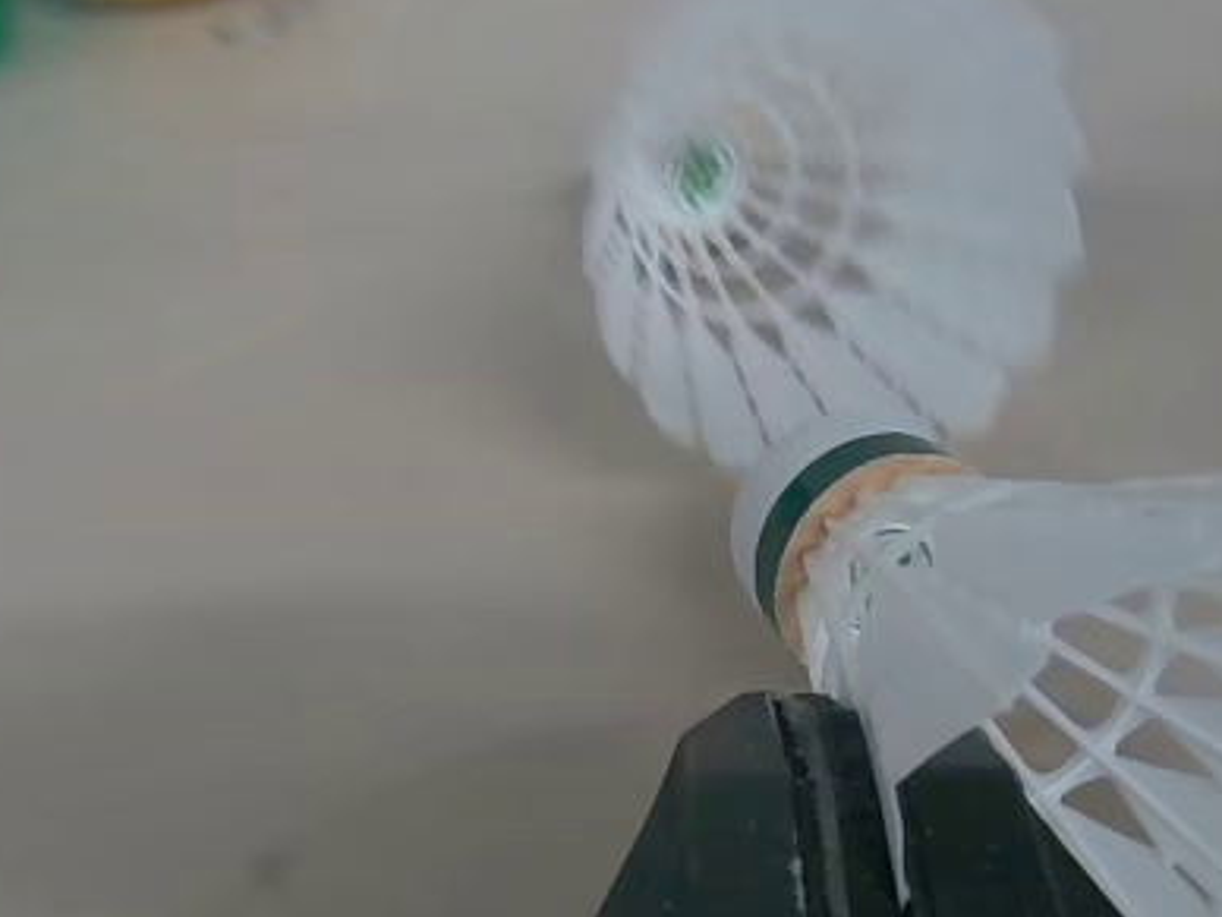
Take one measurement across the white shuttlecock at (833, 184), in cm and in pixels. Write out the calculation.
Actual span: about 7.1 cm
Edge pixels: (586, 222), (1081, 147)
Span in pixels = sqrt((1081 - 586)^2 + (222 - 147)^2) = 501 px
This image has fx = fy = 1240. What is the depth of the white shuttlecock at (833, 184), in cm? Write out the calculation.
Depth = focal length * actual span / span in pixels = 1240 * 7.1 / 501 = 17.6 cm
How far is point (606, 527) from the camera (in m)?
0.151
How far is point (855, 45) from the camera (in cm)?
17.4
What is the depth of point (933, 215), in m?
0.173
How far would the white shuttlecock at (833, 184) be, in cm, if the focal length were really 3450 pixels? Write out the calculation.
Depth = focal length * actual span / span in pixels = 3450 * 7.1 / 501 = 48.9 cm
